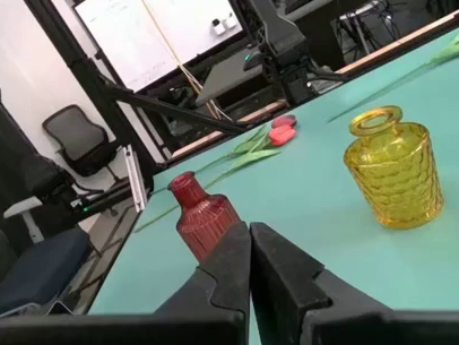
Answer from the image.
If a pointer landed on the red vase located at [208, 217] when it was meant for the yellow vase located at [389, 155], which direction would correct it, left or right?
Right
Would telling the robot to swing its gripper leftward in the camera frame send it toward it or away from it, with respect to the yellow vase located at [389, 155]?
Away from it
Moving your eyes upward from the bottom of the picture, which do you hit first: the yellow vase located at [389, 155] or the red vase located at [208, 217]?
The red vase
